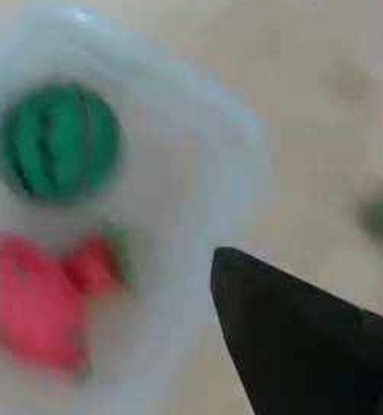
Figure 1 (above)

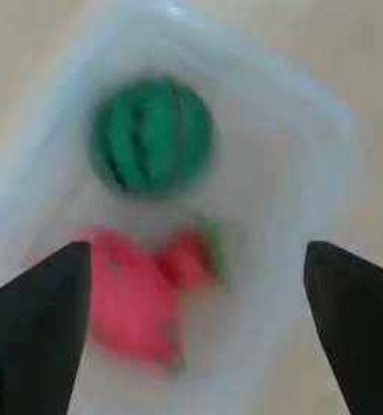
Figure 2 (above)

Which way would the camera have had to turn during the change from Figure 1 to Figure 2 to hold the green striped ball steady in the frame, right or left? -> right
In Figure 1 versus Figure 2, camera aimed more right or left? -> right
